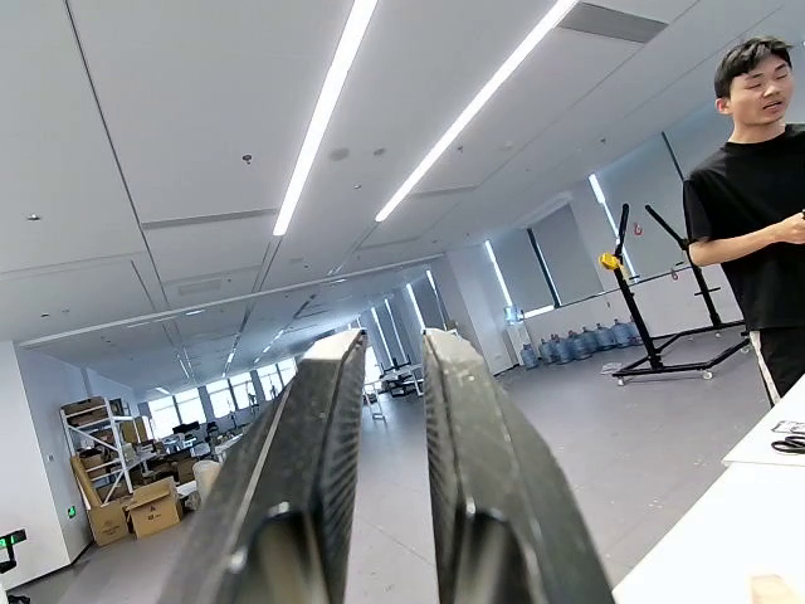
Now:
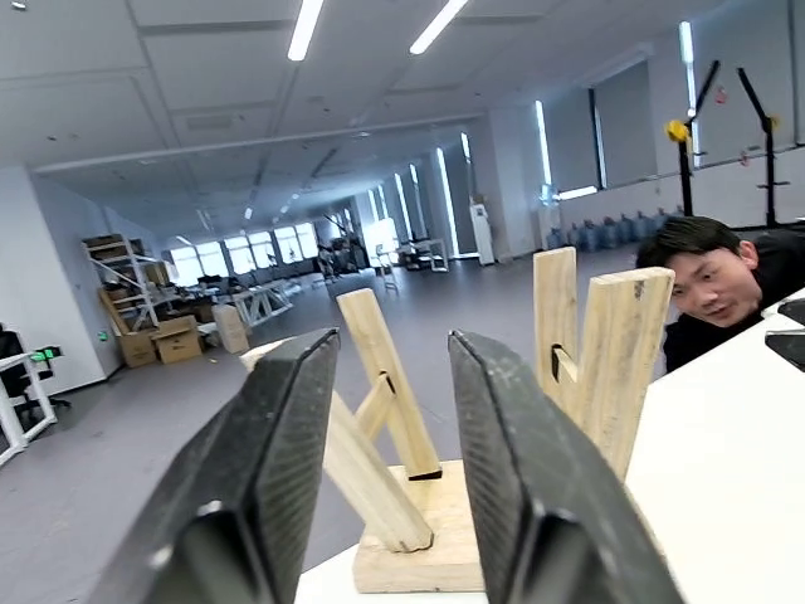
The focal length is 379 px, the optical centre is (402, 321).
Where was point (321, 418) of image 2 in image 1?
on the gripper
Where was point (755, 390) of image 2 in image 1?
[725, 553]
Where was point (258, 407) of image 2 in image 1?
on the gripper
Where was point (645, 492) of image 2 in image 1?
out of view
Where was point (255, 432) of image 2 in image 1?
on the gripper
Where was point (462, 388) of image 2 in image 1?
on the gripper
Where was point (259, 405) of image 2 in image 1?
on the gripper
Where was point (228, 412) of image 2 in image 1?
on the gripper
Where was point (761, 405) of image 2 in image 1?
[732, 570]
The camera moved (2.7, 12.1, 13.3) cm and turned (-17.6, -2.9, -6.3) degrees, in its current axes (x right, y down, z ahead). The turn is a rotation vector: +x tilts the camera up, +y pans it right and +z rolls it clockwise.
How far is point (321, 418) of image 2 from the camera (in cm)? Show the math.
Match in image 1: it moves with the camera, so can't triangulate
Depth by eye ≈ 8.0 cm
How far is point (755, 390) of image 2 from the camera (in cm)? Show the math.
Match in image 1: (725, 553)
Lens distortion: small
With the camera's turn undone = (725, 553) rotated by (17.6, 2.9, 6.3) degrees = (693, 451)
Disparity in x = 693 - 755 = -62 px
Pixels from centre = 693 - 402 = 291 px
Depth = (focal length × move right - pixels from centre × move ahead) / disparity = (379 × 2.7 - 291 × 13.3) / (-62) = (1023.3 - 3870.3) / (-62) = -2847 / (-62) = 45.9 cm
